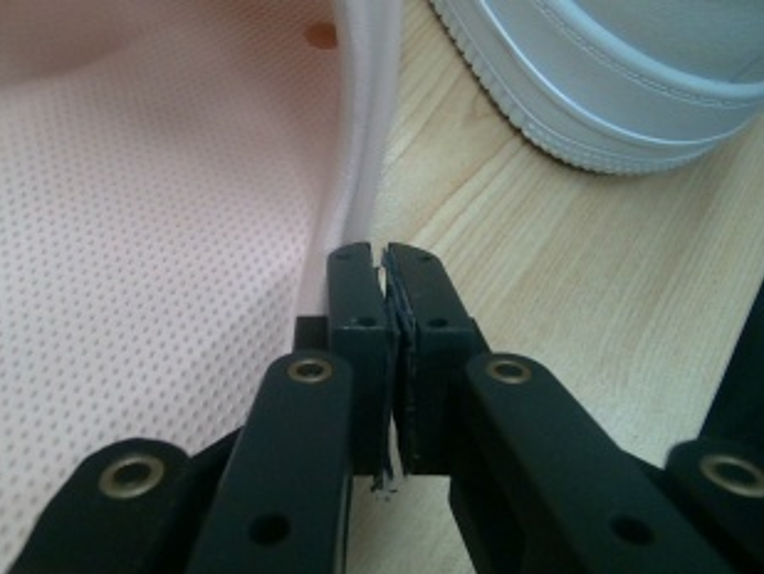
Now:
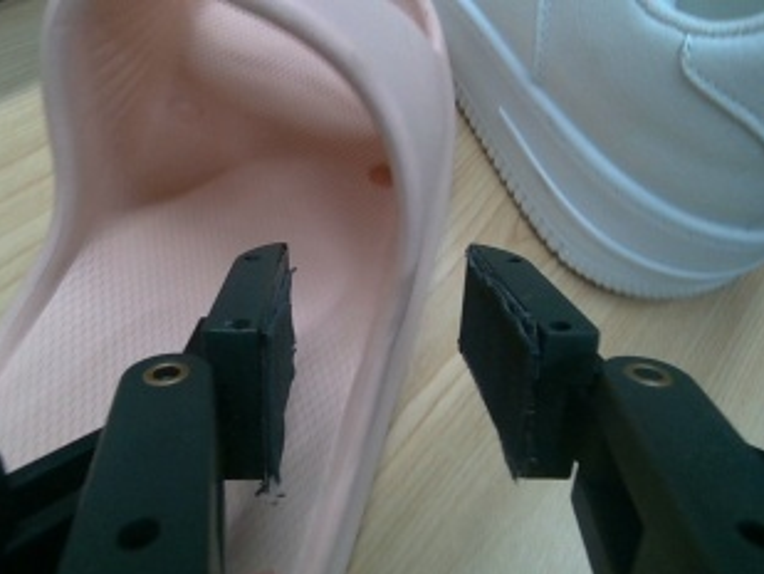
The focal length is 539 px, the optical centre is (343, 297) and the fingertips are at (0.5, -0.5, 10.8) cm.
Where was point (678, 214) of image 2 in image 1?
[656, 65]
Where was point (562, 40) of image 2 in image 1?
out of view
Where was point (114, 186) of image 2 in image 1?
out of view
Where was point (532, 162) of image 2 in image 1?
[493, 23]
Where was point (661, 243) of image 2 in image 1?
[636, 105]
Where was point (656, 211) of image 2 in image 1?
[631, 63]
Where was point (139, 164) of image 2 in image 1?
[14, 25]
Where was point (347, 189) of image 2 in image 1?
[282, 53]
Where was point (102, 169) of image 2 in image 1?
out of view
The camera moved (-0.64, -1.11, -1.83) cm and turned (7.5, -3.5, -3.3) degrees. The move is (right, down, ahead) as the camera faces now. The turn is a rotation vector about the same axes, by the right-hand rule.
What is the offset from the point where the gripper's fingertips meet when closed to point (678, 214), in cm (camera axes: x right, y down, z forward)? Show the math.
Match in image 1: (656, 65)
Lens distortion: small
With the camera's turn undone = (656, 65) rotated by (-7.5, 3.5, 3.3) degrees = (697, 156)
Disparity in y = 156 - 214 = -58 px
Pixels from centre = 156 - 297 = -141 px
Depth = (focal length × move down - pixels from centre × move ahead) / disparity = (539 × (-1.11) - (-141) × (-1.83)) / (-58) = (-598.29 - 258.03) / (-58) = -856.32 / (-58) = 14.8 cm
Right of the camera = (x - centre x) × depth / focal length = (678 - 343) × 14.8 / 539 = 9.2 cm
Down from the camera = (y - centre y) × depth / focal length = (214 - 297) × 14.8 / 539 = -2.3 cm
From the fingertips = (right, down, depth) - fingertips = (9.2, -2.3, 14.8) - (0.5, -0.5, 10.8) = (8.7, -1.8, 4.0) cm
Would closing now pinch that exact spot? no
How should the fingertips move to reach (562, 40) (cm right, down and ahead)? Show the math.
Match in image 1: out of view, so can't triangulate
Depth by eye ≈ 15.5 cm
Right of the camera = (x - centre x) × depth / focal length = (562 - 343) × 15.5 / 539 = 6.3 cm
Down from the camera = (y - centre y) × depth / focal length = (40 - 297) × 15.5 / 539 = -7.4 cm
From the fingertips = (right, down, depth) - fingertips = (6.3, -7.4, 15.5) - (0.5, -0.5, 10.8) = (5.8, -6.9, 4.7) cm
Would closing now pinch that exact spot? no
